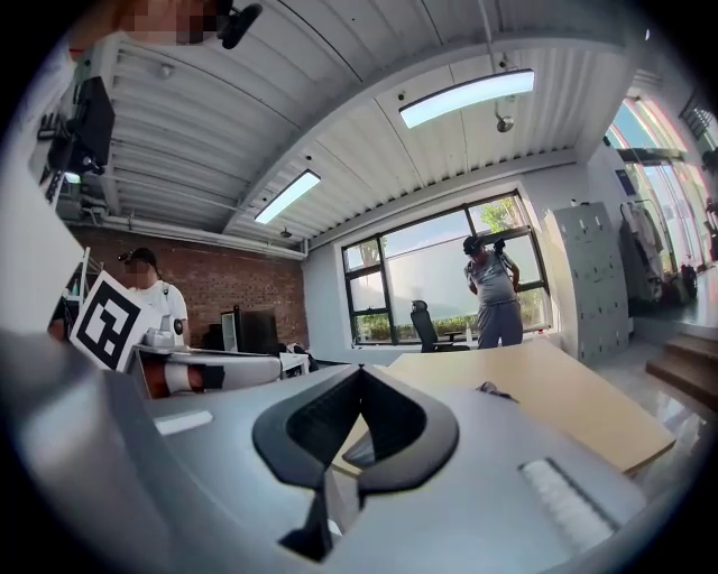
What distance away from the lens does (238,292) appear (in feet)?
8.650

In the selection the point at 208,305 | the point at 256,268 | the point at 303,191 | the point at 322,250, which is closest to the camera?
the point at 303,191

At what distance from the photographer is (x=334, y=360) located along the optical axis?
10.922 feet

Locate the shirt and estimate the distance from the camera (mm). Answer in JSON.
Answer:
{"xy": [494, 390], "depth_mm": 452}

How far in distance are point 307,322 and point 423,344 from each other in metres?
2.794

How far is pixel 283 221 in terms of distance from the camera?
111.09 inches

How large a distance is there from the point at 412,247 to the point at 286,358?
8.506 ft

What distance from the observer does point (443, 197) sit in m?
2.349

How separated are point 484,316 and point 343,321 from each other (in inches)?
98.65

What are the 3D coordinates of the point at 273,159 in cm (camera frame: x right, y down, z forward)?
(-97.5, -130.5, 143.0)

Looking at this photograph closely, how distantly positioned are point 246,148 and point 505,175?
3.333 meters

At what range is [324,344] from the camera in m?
3.499

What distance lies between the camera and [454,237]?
101.27 inches

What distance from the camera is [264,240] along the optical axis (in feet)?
10.707

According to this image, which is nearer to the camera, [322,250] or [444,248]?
[444,248]

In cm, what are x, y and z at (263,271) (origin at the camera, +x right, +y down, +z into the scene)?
(-207.6, -21.4, 313.1)

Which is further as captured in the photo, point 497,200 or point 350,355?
point 350,355

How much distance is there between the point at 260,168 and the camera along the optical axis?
157.3cm
